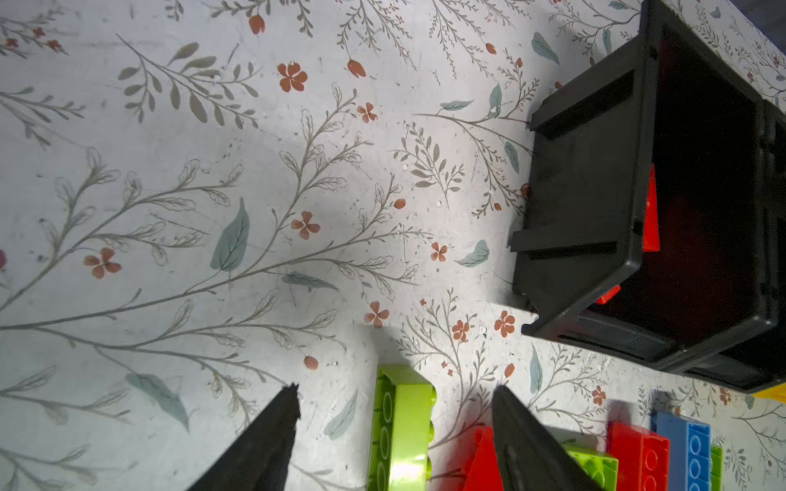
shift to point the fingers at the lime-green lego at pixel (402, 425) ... 5 millimetres to the right, then 36 millimetres down
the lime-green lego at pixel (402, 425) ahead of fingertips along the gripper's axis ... 14 millimetres
